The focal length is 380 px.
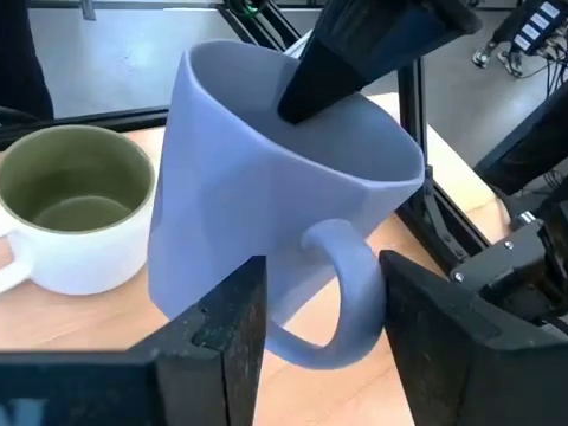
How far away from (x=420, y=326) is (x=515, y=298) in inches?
14.56

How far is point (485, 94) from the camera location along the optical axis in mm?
2673

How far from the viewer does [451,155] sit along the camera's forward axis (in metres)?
0.582

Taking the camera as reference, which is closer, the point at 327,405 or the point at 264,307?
the point at 264,307

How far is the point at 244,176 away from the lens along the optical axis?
0.097 m

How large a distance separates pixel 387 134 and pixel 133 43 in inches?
80.31

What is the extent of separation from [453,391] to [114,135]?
10.56 inches

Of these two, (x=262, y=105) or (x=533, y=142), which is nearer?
(x=262, y=105)

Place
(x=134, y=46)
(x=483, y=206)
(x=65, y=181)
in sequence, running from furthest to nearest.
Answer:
(x=134, y=46) → (x=483, y=206) → (x=65, y=181)

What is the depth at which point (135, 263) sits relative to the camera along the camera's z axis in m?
0.275

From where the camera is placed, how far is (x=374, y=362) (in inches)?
13.27

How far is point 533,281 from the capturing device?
37.7cm

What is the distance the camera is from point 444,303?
72mm

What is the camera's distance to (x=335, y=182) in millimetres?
94

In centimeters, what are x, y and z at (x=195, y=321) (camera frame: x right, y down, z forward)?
(-1.6, 1.9, 6.7)

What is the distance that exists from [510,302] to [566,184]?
3.970ft

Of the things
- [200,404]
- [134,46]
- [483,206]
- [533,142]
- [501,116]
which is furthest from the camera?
[501,116]

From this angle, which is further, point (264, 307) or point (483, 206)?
point (483, 206)

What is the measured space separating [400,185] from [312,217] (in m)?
0.026

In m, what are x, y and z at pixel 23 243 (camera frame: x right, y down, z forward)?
(-0.155, 0.018, 0.222)

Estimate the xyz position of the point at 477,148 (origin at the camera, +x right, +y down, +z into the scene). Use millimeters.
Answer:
(1096, -366, 2186)

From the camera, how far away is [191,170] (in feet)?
0.352

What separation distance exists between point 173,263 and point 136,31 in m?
2.143
